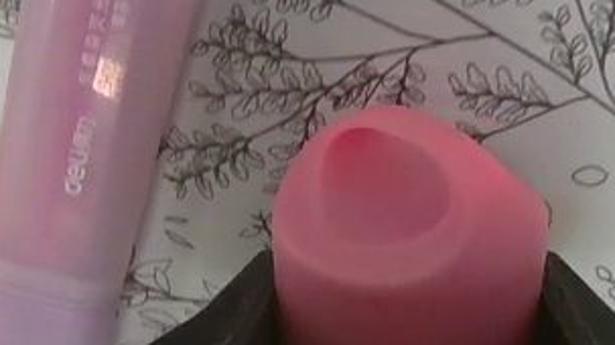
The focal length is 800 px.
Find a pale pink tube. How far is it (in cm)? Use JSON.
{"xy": [86, 57], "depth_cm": 11.4}
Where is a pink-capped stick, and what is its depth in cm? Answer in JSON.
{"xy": [406, 220], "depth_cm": 11.0}
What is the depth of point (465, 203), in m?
0.110
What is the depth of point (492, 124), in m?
0.139
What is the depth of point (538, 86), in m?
0.136
